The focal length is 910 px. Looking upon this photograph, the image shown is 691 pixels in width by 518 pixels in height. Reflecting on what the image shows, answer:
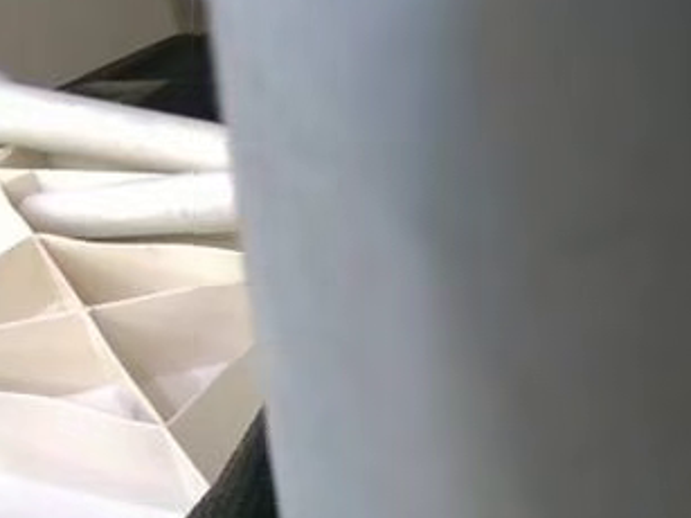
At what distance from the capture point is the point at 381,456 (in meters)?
0.058

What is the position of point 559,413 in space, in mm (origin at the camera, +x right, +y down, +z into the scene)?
(12, 9, 51)

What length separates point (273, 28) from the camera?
0.173ft

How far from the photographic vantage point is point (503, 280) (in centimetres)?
4.9

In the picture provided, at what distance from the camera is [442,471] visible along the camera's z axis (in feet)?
0.181

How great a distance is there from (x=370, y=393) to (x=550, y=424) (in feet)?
0.038

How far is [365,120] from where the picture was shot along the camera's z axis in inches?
1.98

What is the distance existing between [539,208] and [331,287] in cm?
1.5

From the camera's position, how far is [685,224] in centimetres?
4.5

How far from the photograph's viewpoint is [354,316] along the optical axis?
0.183 feet

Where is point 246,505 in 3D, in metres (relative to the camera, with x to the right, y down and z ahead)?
(-0.007, 0.019, 0.072)

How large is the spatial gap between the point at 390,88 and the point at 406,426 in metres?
0.021

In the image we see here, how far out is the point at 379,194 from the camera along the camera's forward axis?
52 millimetres

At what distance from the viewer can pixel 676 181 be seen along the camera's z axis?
0.145 feet

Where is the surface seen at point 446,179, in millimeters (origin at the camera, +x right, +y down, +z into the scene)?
(6, -4, 49)
